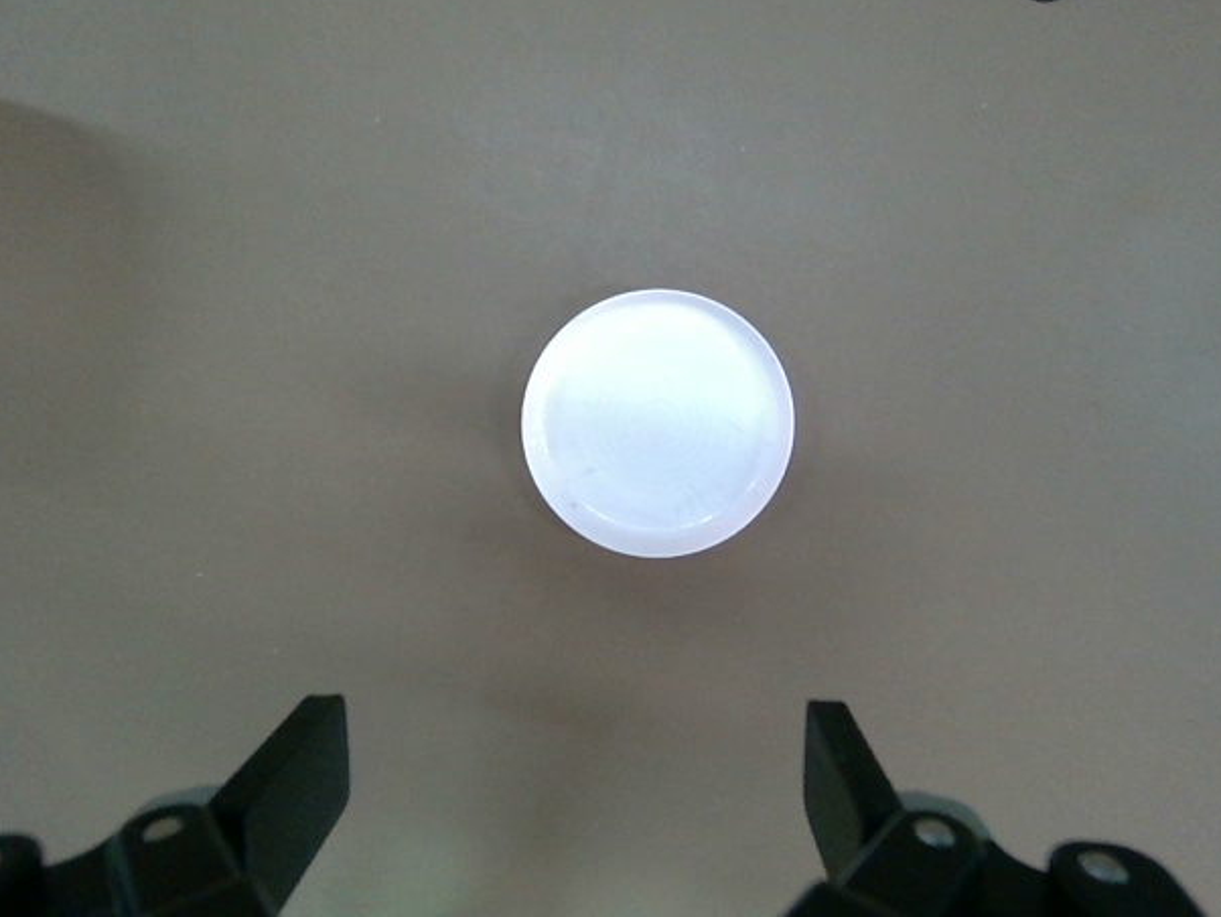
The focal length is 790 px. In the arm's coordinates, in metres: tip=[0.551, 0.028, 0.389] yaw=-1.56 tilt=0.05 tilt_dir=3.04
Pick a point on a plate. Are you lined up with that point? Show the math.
Plate: pixel (658, 422)
Where the gripper would land: (617, 426)
Gap right in the image ≈ 0.028 m
Gap up in the image ≈ 0.003 m
Image right, in the arm's axes = (cos(yaw), sin(yaw)) = (cos(-1.56), sin(-1.56)) = (0.011, -1.000)
Image up, in the arm's axes = (-sin(yaw), cos(yaw)) = (1.000, 0.011)
Move = gap right * image right + gap up * image up = 0.028 * (0.011, -1.000) + 0.003 * (1.000, 0.011) = (0.003, -0.028) m
Goal = tip + move = (0.551, 0.028) + (0.003, -0.028) = (0.554, 0.000) m
Distance to move = sqrt(0.003^2 + (-0.028)^2) = 0.028 m
Lined up (within 0.02 m)? 0.028 >= 0.02, so no
